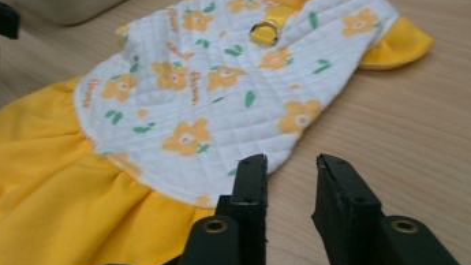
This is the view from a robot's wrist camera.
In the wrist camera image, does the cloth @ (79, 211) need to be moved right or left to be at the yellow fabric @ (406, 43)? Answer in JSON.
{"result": "right"}

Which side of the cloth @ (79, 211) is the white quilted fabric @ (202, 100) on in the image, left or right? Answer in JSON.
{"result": "right"}

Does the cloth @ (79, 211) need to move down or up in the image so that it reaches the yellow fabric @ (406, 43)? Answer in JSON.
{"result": "up"}

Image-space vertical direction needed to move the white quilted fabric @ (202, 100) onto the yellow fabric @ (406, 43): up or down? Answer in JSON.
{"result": "up"}

